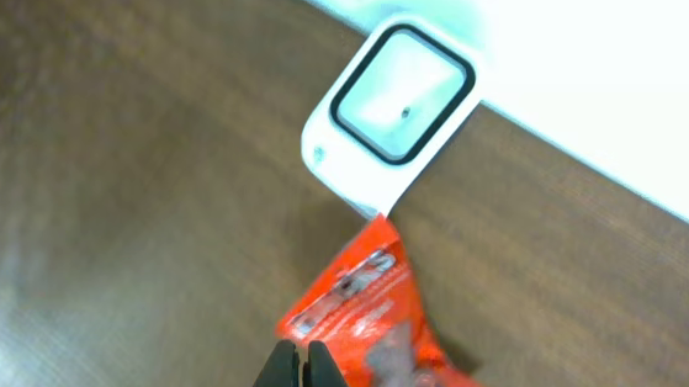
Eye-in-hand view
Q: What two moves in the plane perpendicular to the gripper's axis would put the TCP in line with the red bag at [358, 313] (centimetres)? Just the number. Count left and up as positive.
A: (-4.6, -13.4)
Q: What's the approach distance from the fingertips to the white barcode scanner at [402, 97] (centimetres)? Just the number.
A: 21.5
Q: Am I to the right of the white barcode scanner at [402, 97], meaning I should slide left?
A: no
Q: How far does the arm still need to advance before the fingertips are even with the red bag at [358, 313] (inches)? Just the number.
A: 7.3
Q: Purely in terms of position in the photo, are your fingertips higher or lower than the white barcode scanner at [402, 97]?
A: lower
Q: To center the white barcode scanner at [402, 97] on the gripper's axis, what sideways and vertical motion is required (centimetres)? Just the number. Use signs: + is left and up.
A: (-7.1, 2.9)
